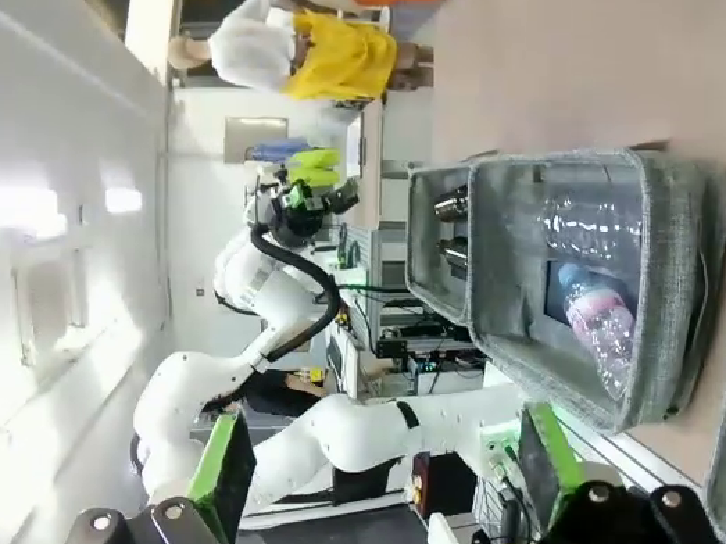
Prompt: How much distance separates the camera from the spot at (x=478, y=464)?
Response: 92.7 centimetres

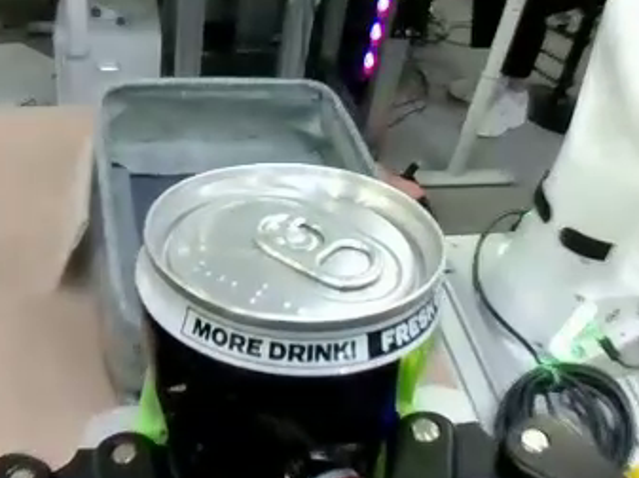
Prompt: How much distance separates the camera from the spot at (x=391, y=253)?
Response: 12.3 centimetres

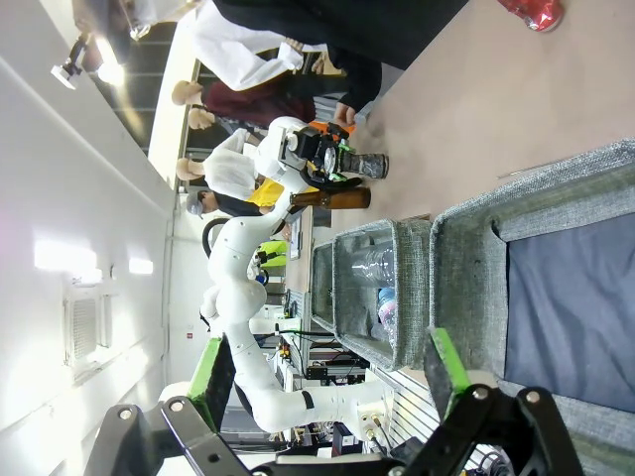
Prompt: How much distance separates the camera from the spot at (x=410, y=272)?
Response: 47.2 centimetres

